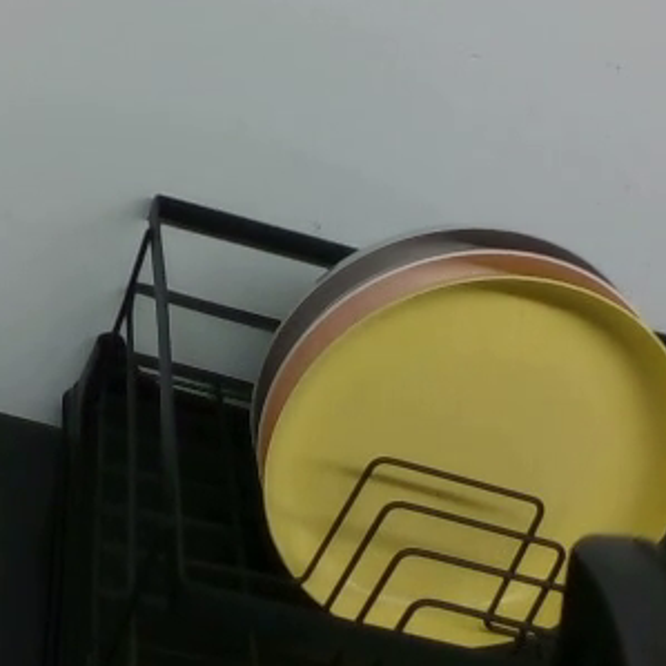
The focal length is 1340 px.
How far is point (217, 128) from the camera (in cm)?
69.3
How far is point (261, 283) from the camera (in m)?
0.75
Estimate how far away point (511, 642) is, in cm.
65.8
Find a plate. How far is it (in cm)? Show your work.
Location: (511, 384)
Opposite edges: (291, 574), (651, 334)
Apparent span = sqrt((651 - 291)**2 + (574 - 334)**2) = 433 px
Physical span ~ 20.0 cm
Depth = focal length * physical span / apparent span = 1340 * 20.0 / 433 = 61.9 cm
